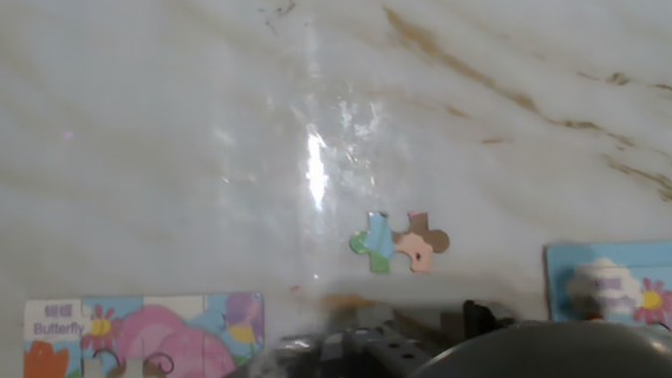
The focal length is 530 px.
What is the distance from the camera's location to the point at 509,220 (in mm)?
281

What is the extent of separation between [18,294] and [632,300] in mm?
315

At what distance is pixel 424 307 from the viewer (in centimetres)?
27.6

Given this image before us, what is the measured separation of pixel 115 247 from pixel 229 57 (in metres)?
0.12

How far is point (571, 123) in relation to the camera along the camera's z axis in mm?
287

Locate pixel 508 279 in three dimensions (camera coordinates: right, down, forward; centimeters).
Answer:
(8.9, 4.7, 27.7)

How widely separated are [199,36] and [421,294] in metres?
0.18

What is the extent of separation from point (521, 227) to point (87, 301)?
8.94 inches

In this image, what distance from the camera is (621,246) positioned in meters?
0.28

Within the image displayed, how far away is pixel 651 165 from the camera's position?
0.934 ft

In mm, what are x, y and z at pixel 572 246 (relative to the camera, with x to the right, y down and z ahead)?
(122, 30, 278)

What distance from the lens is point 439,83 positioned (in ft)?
0.95

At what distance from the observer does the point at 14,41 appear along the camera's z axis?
0.29m

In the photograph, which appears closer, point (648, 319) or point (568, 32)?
point (648, 319)

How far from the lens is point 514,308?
27.5 centimetres

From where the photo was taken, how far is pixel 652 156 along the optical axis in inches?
11.24

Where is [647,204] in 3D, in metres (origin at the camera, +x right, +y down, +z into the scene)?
(0.164, 0.008, 0.282)

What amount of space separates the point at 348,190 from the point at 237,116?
0.235ft

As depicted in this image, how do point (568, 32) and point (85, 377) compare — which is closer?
point (85, 377)

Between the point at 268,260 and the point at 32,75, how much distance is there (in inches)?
6.34
